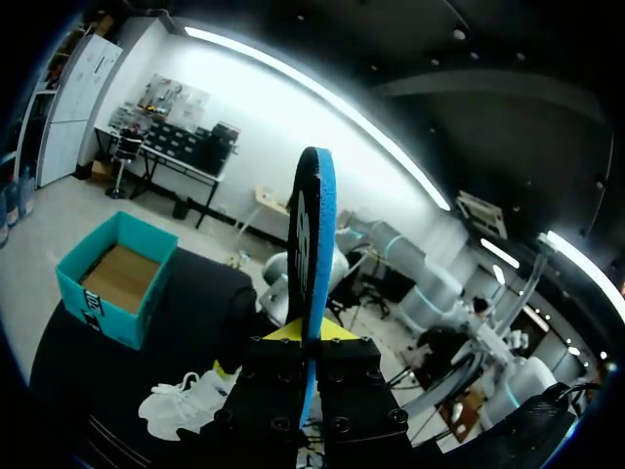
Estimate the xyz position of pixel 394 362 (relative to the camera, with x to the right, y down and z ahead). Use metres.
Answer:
(1.067, 1.613, 2.235)

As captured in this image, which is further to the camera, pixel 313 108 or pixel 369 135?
pixel 369 135

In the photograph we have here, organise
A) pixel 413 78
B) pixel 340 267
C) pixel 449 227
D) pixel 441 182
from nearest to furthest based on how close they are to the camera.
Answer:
pixel 340 267 → pixel 413 78 → pixel 441 182 → pixel 449 227

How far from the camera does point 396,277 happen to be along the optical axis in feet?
12.378

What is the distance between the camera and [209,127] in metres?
2.375

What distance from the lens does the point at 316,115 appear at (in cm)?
277.1

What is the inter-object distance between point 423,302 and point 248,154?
295.4 centimetres

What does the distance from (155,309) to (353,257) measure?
5.764 feet

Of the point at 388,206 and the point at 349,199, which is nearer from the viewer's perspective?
the point at 349,199

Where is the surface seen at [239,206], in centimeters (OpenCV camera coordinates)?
(-115.3, -52.2, 306.9)

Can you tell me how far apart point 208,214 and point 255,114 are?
5.532 feet

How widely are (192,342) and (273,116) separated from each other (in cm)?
299.8

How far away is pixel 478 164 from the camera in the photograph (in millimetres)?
2630

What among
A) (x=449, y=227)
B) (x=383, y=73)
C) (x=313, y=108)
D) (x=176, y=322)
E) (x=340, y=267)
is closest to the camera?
(x=340, y=267)

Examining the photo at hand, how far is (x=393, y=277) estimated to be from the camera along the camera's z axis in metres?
3.792

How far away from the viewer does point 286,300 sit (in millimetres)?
371

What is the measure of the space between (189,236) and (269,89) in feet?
7.713

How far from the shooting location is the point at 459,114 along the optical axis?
195.5cm

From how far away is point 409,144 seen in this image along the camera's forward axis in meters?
3.016

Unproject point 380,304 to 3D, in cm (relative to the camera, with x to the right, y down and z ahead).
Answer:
(121.1, 116.2, 346.6)

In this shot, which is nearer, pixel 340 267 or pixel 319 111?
pixel 340 267

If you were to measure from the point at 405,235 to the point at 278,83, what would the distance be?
12.899 ft

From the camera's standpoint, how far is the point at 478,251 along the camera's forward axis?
5184 mm
